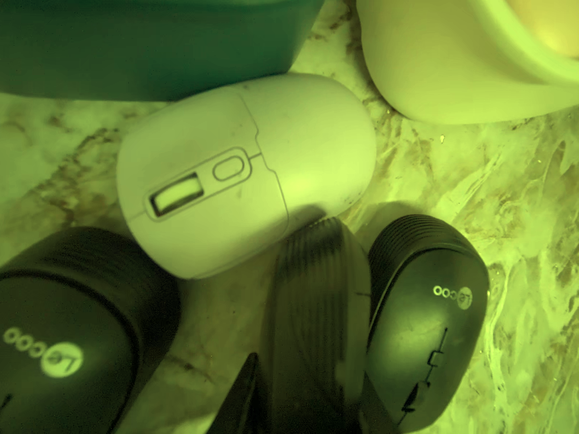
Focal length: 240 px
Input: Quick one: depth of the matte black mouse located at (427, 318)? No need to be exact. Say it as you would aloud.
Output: One hundred millimetres.
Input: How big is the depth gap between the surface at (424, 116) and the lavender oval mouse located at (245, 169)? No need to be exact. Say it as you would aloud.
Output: Forty millimetres.
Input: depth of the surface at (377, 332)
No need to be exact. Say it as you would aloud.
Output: Ninety-six millimetres.
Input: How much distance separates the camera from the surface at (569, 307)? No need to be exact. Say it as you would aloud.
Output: One hundred fifty-seven millimetres.
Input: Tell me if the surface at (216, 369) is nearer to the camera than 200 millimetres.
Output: Yes.
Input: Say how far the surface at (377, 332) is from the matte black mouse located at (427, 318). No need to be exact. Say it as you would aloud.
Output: Twenty-three millimetres.
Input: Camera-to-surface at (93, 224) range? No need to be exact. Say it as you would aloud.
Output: One hundred millimetres.
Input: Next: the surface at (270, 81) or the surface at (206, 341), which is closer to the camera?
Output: The surface at (270, 81).
